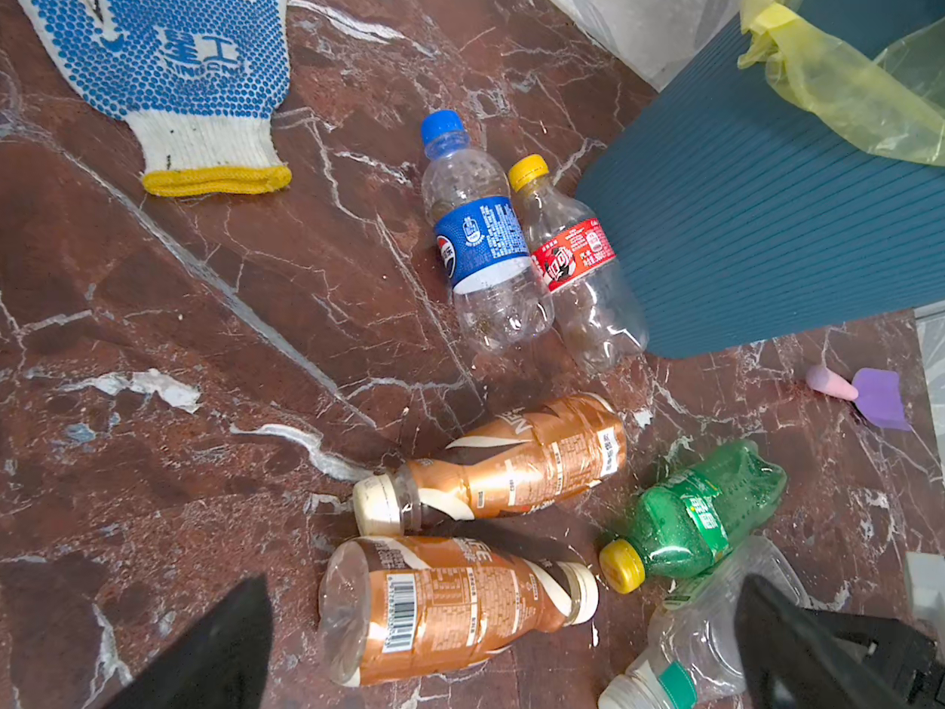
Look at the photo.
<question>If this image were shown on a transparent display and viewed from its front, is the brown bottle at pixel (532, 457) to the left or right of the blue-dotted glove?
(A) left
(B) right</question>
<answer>(B) right</answer>
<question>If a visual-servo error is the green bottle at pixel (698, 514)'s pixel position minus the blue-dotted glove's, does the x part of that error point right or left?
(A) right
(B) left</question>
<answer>(A) right</answer>
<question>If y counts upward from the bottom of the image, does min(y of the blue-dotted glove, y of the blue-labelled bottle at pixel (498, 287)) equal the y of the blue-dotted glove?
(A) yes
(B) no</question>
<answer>(B) no</answer>
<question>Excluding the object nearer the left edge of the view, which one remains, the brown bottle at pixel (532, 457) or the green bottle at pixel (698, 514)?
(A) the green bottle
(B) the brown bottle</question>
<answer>(A) the green bottle</answer>
